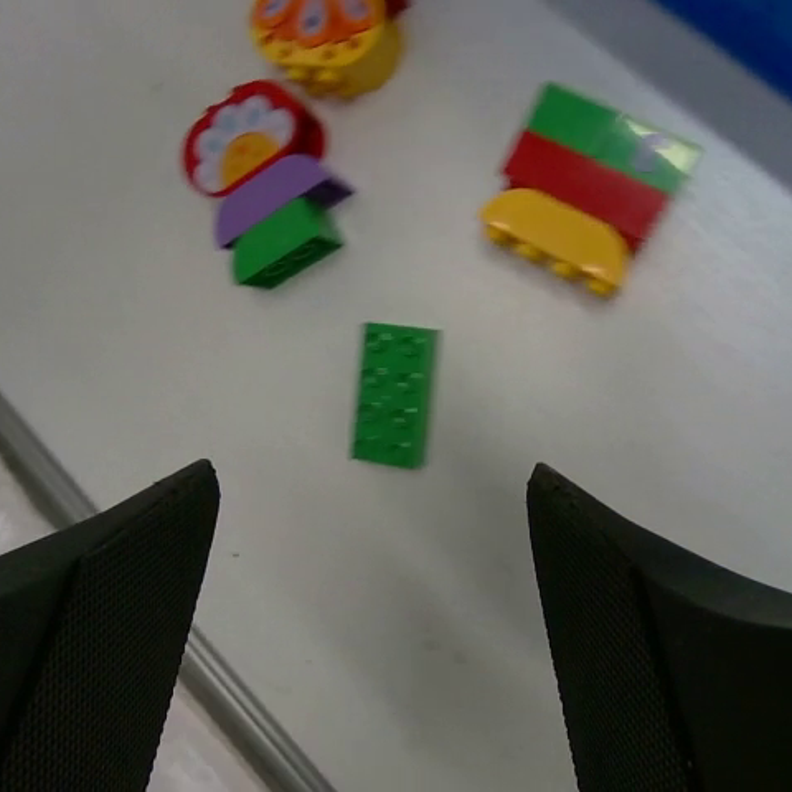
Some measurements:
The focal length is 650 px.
<question>tcp to the flat green brick at 396,393 along the approach axis, how far
Answer in cm.</question>
<answer>10.7 cm</answer>
<question>Tell me the sideways offset of the flat green brick at 396,393 relative to the end effector. Answer in cm.</question>
<answer>0.5 cm to the right</answer>
